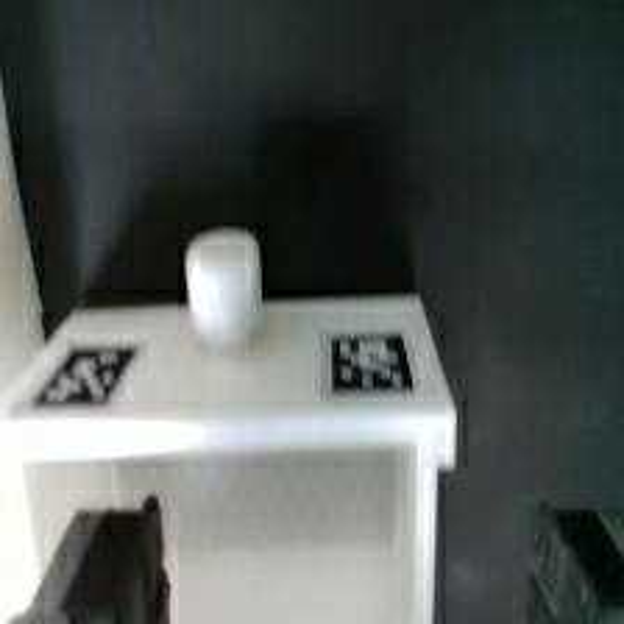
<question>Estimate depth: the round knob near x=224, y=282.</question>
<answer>11.5cm</answer>
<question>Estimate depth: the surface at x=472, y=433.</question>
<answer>15.3cm</answer>
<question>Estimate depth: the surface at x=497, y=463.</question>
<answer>15.5cm</answer>
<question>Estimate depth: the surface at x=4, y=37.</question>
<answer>12.9cm</answer>
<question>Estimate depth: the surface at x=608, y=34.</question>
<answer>12.4cm</answer>
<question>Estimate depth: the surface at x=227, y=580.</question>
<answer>16.8cm</answer>
